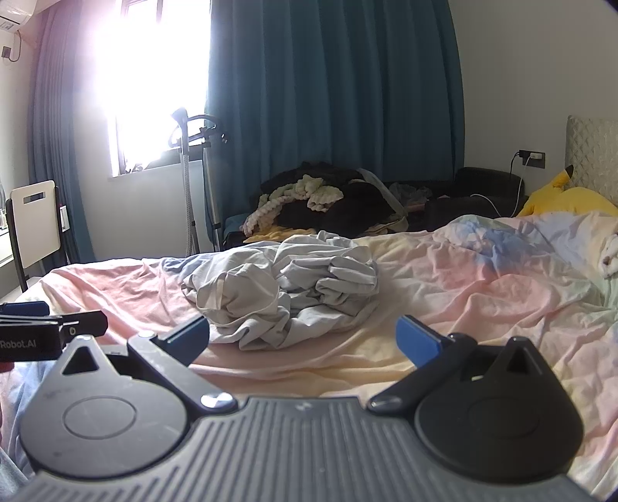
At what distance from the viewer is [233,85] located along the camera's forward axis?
1412mm

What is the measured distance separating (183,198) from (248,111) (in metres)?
0.642

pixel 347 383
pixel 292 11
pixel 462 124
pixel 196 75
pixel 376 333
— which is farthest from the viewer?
pixel 462 124

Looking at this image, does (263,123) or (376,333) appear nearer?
(376,333)

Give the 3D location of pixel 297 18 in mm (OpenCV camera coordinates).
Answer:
(-25, -1384, 1318)

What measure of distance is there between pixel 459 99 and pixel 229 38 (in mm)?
1559

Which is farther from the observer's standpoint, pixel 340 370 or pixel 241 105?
pixel 241 105

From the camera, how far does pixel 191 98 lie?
4.979ft

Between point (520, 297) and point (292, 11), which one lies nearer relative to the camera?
point (520, 297)

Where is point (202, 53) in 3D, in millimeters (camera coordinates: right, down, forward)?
(-609, -1200, 1396)

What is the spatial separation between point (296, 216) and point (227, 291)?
98.8cm

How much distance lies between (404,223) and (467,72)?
1.281 metres

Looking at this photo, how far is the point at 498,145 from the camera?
4.494ft

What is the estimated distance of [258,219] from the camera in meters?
1.347

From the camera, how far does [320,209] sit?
130.1 centimetres

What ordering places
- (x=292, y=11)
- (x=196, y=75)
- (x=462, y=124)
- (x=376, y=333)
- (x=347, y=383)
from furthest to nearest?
(x=462, y=124) → (x=196, y=75) → (x=292, y=11) → (x=376, y=333) → (x=347, y=383)

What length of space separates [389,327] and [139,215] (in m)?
1.722

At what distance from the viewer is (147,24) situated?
1293 millimetres

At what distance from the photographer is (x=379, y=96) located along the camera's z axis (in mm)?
1524

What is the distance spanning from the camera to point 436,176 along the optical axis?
1774 millimetres

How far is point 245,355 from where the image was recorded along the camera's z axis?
0.331 m

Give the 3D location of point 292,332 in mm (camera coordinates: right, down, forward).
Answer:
(-11, 103, 346)

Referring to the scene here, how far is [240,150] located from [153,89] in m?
0.771
